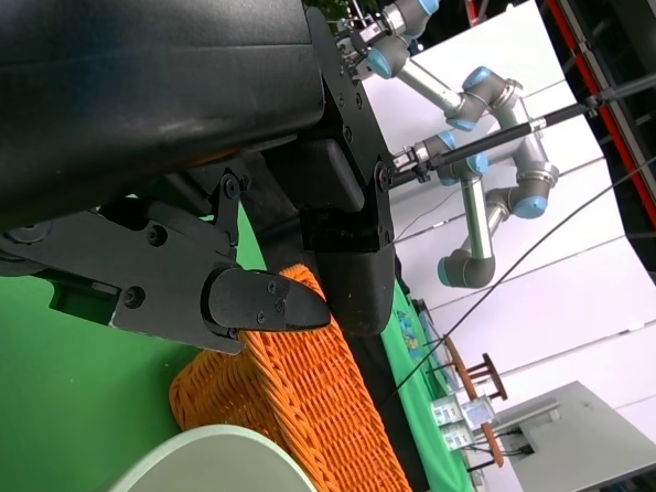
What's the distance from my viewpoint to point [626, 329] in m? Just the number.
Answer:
1.91
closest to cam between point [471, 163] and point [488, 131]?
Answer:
point [471, 163]
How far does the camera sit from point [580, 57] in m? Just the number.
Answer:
3.45
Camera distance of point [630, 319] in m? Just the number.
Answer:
1.90
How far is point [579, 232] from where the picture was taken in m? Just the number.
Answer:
1.88
